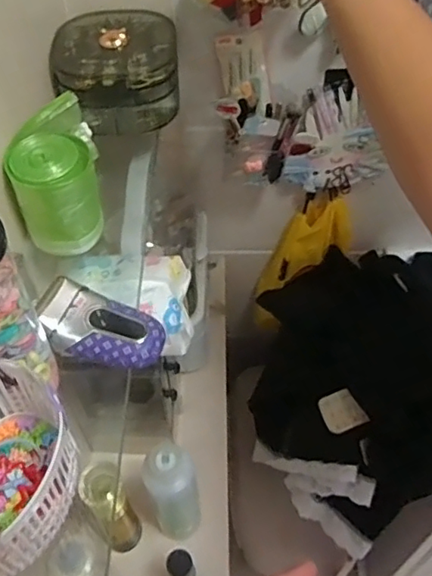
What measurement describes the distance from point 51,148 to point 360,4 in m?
0.292

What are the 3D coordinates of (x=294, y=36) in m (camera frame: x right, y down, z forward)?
(0.107, -0.341, 0.727)

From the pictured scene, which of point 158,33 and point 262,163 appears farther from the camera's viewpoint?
point 262,163

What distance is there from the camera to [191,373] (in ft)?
2.860

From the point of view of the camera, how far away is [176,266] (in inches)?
26.52

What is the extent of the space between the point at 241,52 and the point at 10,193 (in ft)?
1.286

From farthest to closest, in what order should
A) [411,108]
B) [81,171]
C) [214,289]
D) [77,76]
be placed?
[214,289] → [77,76] → [81,171] → [411,108]

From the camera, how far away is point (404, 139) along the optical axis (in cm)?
36.3

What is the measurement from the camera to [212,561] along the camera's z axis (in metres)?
0.764

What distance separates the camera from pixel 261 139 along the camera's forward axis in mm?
761

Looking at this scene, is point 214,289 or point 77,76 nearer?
point 77,76

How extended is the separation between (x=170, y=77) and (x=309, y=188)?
34.7cm

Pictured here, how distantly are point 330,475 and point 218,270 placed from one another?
0.381 m

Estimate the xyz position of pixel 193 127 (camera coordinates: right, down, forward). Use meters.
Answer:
(-0.036, -0.256, 0.861)

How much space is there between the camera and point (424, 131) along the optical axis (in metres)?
0.354

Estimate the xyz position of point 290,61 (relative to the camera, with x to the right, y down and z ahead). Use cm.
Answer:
(10.5, -31.7, 75.5)

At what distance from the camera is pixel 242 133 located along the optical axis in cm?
75.4

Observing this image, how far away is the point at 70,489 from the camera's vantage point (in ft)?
1.262

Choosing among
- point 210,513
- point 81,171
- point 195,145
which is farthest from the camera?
point 195,145

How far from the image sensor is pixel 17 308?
0.365 meters

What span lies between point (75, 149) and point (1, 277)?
7.90 inches

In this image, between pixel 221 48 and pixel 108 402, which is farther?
pixel 108 402

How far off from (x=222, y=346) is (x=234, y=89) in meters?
0.428
